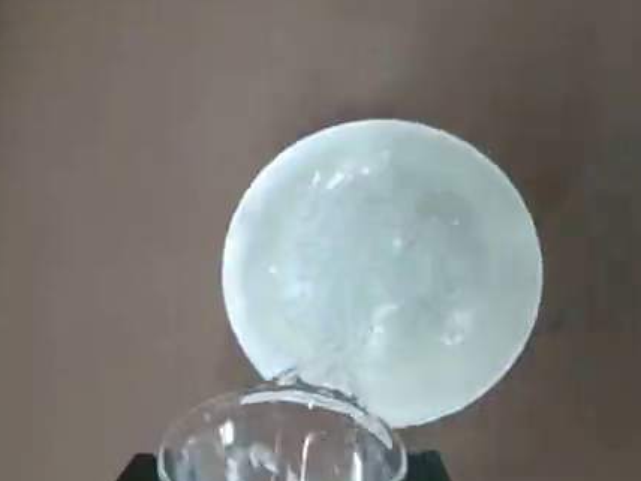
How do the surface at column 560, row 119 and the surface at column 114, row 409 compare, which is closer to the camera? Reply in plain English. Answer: The surface at column 560, row 119 sits closer.
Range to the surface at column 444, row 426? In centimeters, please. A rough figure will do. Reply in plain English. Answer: I'd estimate 27 cm.
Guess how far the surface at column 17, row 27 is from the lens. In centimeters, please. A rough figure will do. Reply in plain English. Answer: Its depth is about 27 cm.
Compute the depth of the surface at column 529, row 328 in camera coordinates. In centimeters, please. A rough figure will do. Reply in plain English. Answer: 21 cm from the camera.
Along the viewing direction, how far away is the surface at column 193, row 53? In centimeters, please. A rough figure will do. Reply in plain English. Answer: Its depth is about 26 cm.
